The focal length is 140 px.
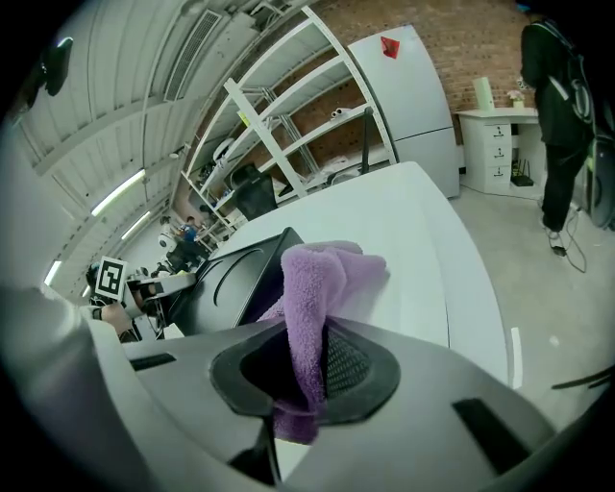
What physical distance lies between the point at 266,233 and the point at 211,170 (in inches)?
88.74

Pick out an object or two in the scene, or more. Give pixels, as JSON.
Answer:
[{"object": "cloth", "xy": [316, 280]}]

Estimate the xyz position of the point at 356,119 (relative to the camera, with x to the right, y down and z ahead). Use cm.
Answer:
(53.1, -141.0, 130.7)

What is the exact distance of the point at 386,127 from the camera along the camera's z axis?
0.885m

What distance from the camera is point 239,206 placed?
1.166m

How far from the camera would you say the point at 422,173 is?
243 mm

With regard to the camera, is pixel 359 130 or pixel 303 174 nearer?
pixel 359 130

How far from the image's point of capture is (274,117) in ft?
4.641

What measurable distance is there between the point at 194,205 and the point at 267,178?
10.330 ft

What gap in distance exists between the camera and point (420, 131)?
0.788 meters

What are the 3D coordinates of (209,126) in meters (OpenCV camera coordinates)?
(-1.209, -1.432, 1.268)

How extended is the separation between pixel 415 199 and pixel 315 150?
1.941 metres

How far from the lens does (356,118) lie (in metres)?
1.296

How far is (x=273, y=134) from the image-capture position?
173.1 centimetres

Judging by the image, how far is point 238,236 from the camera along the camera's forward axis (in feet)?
1.956

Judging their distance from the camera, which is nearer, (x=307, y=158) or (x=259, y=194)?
(x=259, y=194)

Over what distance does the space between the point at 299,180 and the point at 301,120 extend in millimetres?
865

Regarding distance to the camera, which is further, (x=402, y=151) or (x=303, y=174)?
(x=303, y=174)
